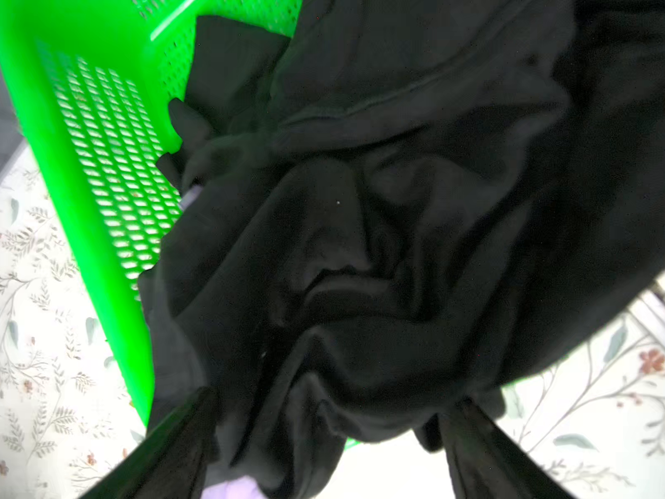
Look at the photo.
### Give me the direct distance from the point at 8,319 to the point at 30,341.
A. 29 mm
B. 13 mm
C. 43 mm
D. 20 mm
C. 43 mm

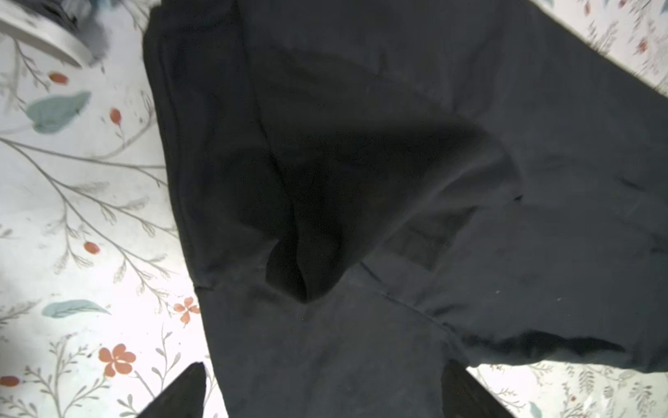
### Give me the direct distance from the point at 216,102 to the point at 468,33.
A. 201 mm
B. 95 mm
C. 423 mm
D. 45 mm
A. 201 mm

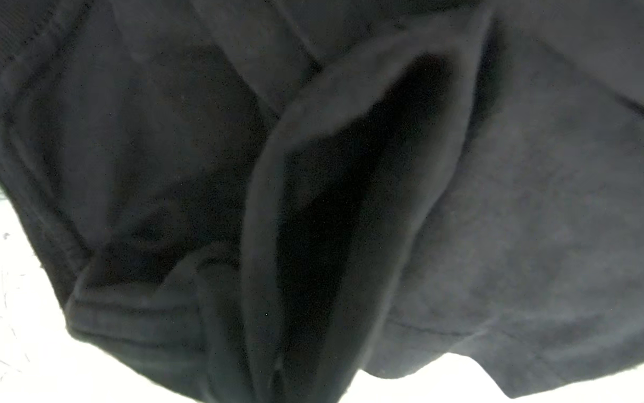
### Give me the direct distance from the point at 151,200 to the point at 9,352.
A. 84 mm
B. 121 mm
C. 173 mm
A. 84 mm

